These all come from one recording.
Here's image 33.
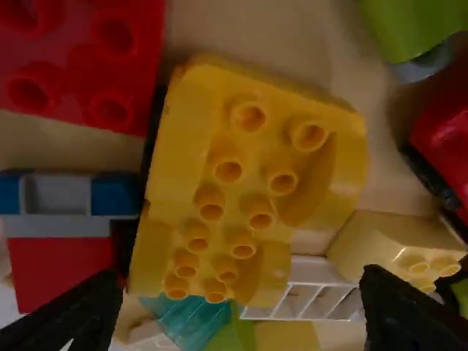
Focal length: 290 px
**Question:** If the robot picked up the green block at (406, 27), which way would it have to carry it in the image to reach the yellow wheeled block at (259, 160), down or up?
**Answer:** Down

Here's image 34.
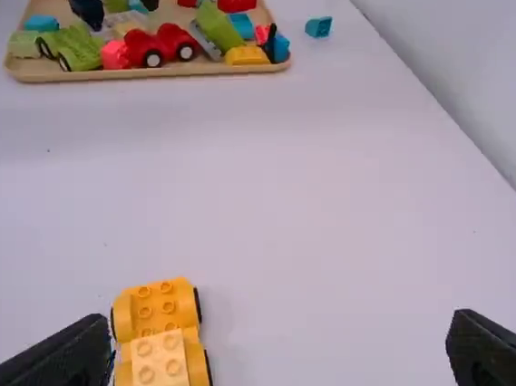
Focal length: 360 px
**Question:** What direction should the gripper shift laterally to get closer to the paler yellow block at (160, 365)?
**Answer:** Left

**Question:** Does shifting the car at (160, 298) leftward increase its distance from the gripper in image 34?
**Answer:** Yes

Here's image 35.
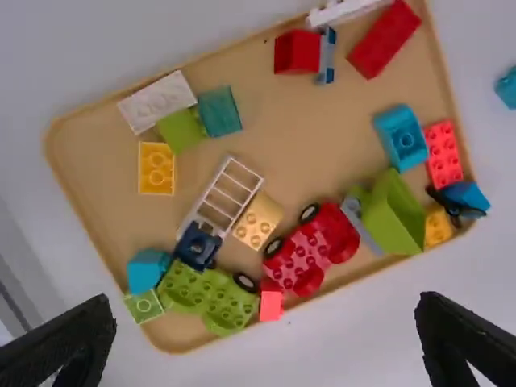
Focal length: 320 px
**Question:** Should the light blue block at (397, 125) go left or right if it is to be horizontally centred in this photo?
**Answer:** Left

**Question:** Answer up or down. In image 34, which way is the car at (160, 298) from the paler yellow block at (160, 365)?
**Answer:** Up

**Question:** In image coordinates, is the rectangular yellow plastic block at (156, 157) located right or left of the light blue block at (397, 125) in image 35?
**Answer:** Left

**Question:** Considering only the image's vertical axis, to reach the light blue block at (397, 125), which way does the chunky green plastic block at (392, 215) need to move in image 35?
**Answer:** Up

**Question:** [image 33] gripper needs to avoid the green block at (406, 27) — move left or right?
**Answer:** Left

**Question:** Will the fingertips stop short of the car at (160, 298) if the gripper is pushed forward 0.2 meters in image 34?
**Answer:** No

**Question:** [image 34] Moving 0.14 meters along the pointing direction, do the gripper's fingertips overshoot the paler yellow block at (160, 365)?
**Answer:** Yes

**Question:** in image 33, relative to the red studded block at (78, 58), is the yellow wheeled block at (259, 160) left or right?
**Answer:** Right

